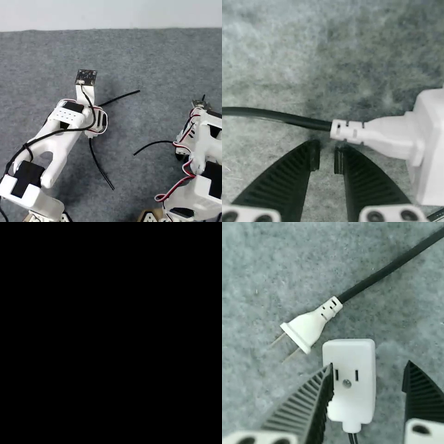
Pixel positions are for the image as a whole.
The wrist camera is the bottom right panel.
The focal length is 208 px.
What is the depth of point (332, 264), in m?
0.13
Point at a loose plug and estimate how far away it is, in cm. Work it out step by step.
Pixel: (307, 325)
Endpoints: (300, 315), (315, 342)
Size in the image = √((315 - 300)² + (342 - 315)²) = 31 px
Actual size ≈ 1.9 cm
Distance from the camera = focal length × actual size / size in the image = 208 × 1.9 / 31 = 12.7 cm
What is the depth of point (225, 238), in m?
0.12
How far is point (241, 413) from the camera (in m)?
0.14
